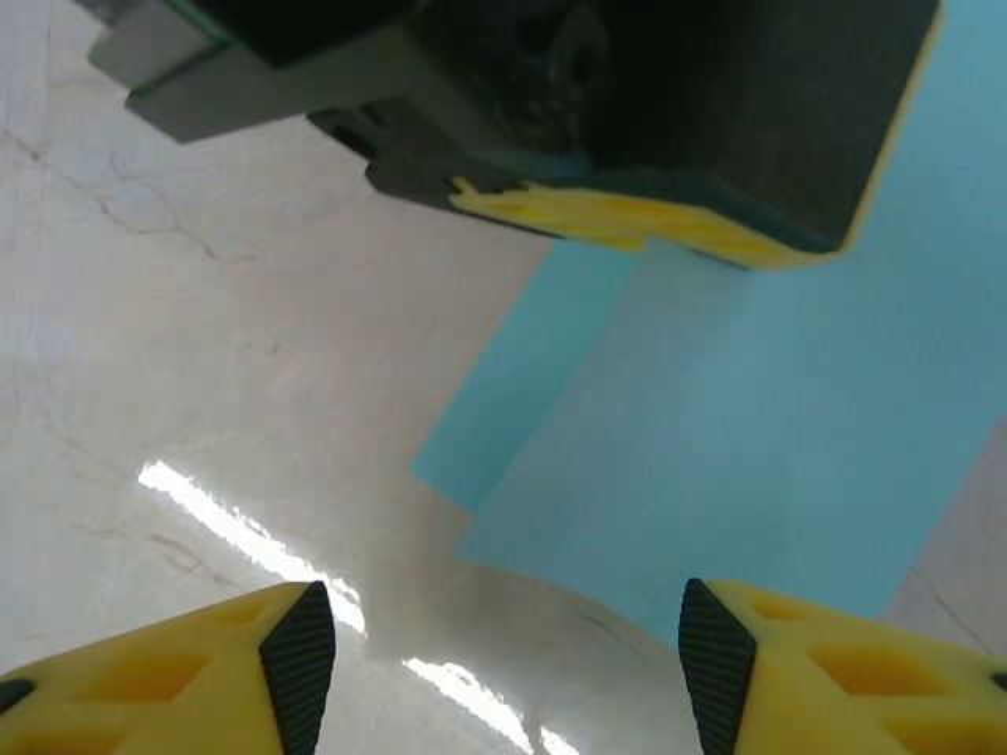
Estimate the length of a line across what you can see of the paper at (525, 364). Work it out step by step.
Real span ~ 1.9 cm
Endpoints: (491, 342), (561, 388)
Span in pixels = sqrt((561 - 491)**2 + (388 - 342)**2) = 84 px
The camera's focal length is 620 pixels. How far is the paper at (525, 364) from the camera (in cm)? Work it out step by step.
Distance = focal length * real span / span in pixels = 620 * 1.9 / 84 = 14.0 cm
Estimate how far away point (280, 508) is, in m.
0.139
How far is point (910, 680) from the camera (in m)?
0.064
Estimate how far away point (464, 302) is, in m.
0.140
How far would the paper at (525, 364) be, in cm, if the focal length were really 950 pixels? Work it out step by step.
Distance = focal length * real span / span in pixels = 950 * 1.9 / 84 = 21.5 cm
